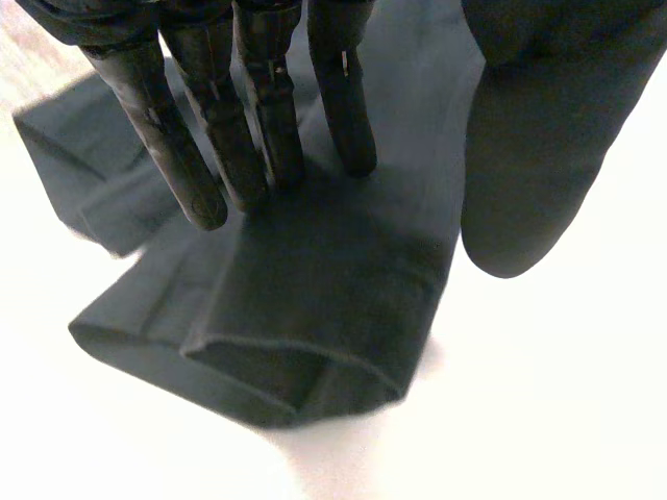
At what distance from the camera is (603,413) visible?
0.23 metres

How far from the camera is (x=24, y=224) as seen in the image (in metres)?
0.39

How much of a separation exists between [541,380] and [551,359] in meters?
0.01

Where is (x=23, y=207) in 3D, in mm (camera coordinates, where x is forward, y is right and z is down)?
(411, -315, -46)

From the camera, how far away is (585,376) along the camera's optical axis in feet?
0.78

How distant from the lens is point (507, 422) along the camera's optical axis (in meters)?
0.23

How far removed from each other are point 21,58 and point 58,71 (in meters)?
0.05

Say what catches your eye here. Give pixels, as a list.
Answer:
- cloth [313,302]

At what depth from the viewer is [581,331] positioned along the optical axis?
0.830 ft

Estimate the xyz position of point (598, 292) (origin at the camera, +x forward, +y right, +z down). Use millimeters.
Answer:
(264, 172, 25)

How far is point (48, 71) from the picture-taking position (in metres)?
0.66

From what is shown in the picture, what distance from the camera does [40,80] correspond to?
0.66m

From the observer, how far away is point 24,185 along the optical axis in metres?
0.45
